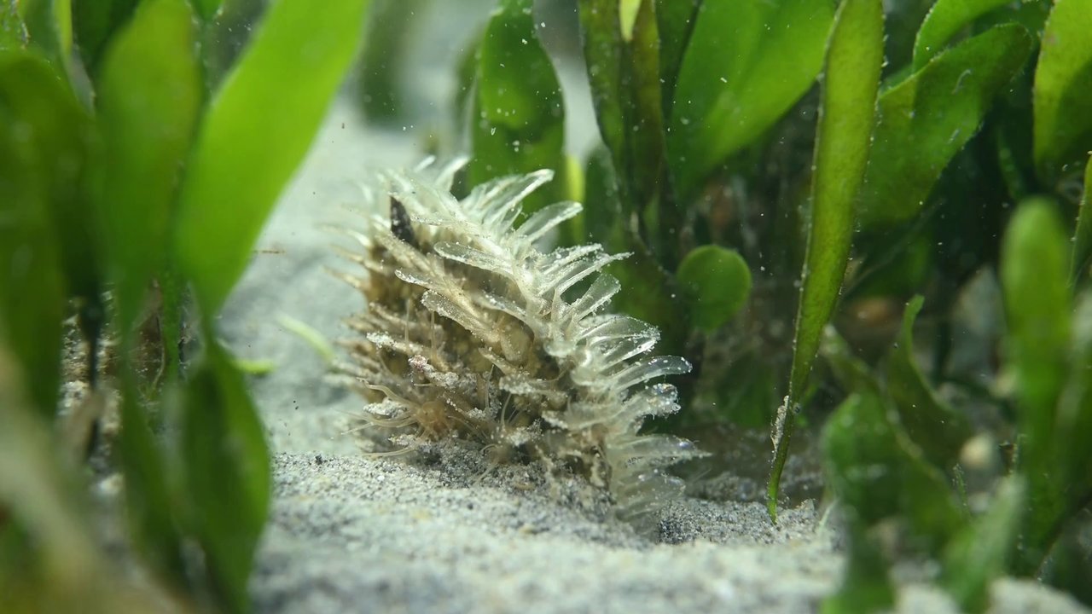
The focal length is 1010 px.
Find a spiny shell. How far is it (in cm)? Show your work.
Position in the image: (508, 338)
Edges: (374, 220), (682, 489)
Apparent size = sqrt((682 - 374)^2 + (489 - 220)^2) = 409 px
Physical size ≈ 6.0 cm
Depth = focal length * physical size / apparent size = 1010 * 6.0 / 409 = 14.8 cm
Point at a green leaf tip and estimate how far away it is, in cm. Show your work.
Position in the image: (713, 286)
Edges: (711, 331), (716, 246)
Apparent size = sqrt((716 - 711)^2 + (331 - 246)^2) = 85 px
Physical size ≈ 1.4 cm
Depth = focal length * physical size / apparent size = 1010 * 1.4 / 85 = 16.6 cm
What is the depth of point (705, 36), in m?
0.170
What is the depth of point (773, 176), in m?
0.197
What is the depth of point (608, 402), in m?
0.142
